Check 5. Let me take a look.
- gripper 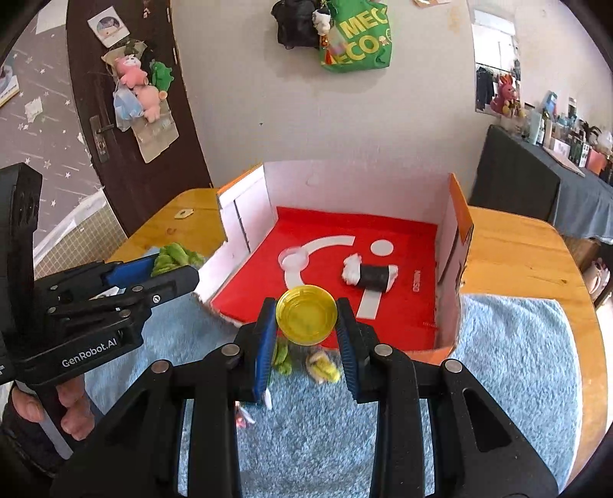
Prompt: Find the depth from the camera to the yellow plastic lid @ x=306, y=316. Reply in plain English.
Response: About 11.9 centimetres from the camera.

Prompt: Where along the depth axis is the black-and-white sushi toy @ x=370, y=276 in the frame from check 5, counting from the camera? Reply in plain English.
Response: About 26.2 centimetres from the camera.

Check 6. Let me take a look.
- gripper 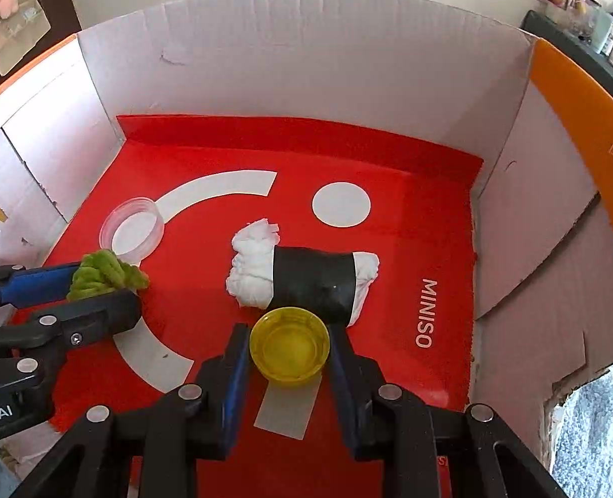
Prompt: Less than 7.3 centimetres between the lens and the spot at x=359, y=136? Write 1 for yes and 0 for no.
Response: 0

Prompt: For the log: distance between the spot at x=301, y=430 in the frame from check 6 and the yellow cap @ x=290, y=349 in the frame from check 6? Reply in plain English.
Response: About 3.4 centimetres.

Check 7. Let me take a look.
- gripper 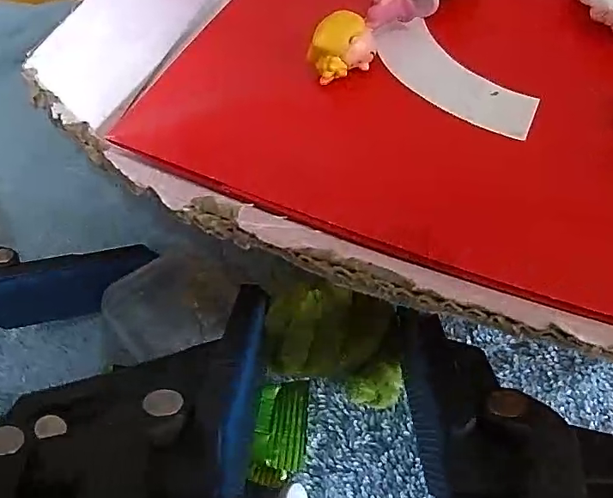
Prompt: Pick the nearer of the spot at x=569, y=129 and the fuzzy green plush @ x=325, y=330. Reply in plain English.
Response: The closer one is the fuzzy green plush @ x=325, y=330.

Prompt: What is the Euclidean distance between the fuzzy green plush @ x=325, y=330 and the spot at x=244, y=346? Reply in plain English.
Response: My estimate is 2.2 centimetres.

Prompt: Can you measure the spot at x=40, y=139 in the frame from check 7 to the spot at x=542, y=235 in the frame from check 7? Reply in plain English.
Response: That's roughly 20.3 centimetres.

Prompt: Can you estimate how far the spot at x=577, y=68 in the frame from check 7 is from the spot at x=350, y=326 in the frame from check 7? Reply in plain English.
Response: 10.8 centimetres

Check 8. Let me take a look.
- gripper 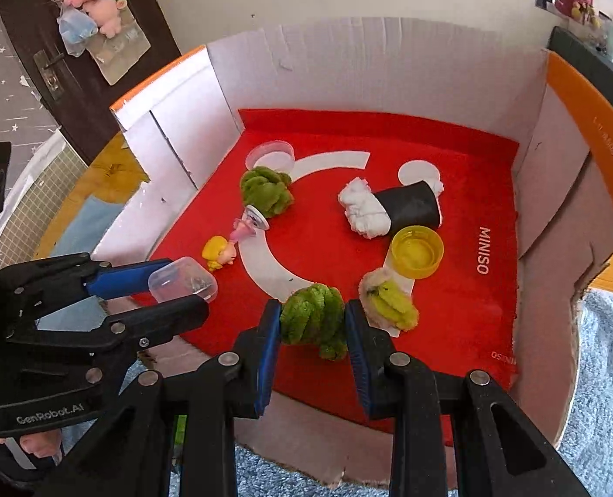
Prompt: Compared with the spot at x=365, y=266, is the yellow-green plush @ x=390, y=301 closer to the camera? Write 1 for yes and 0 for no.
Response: 1

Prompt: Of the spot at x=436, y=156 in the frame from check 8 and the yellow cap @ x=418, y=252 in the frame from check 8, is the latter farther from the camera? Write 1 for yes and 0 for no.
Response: 0

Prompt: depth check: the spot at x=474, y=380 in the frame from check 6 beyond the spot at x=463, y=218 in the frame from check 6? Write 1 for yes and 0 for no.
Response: 0

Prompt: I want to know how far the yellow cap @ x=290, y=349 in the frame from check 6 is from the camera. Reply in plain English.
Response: Somewhere near 11.8 centimetres.

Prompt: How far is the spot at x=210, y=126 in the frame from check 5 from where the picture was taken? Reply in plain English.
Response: That's 139.2 centimetres.

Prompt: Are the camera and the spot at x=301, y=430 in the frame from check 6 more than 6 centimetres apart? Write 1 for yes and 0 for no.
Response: 1

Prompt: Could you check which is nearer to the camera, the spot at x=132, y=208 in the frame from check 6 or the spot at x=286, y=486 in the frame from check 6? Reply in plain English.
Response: the spot at x=286, y=486 in the frame from check 6

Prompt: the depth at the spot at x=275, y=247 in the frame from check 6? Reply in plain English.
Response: The spot at x=275, y=247 in the frame from check 6 sits about 13.6 centimetres away.

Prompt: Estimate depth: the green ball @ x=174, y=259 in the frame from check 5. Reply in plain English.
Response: Around 15.7 centimetres.

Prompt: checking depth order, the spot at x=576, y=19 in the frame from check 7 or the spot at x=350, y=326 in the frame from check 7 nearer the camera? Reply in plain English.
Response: The spot at x=350, y=326 in the frame from check 7 is the nearer one.

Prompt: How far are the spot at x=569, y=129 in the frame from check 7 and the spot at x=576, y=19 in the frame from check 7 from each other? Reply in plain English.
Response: roughly 5.1 centimetres

